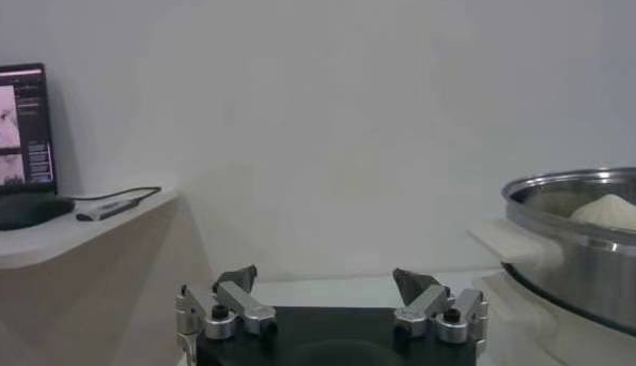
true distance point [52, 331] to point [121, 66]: 60.5 cm
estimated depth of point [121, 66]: 66.2 cm
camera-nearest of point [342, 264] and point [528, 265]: point [528, 265]
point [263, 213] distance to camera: 68.7 cm
